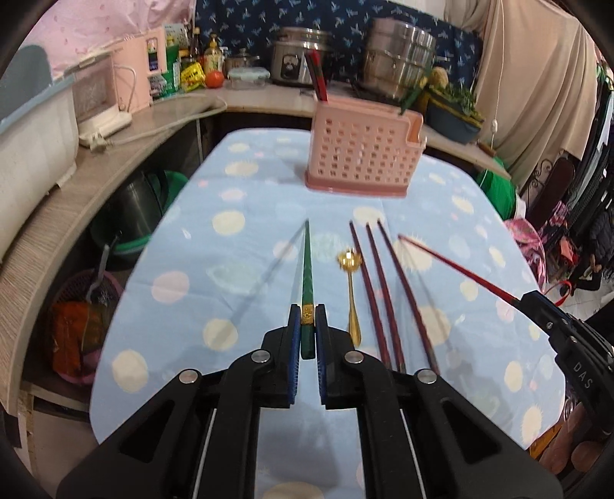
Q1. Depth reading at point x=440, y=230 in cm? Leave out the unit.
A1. 34.9

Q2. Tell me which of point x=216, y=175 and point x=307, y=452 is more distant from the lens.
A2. point x=216, y=175

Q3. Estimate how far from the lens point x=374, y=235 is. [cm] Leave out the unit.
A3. 32.2

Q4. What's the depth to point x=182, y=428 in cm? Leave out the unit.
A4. 3.9

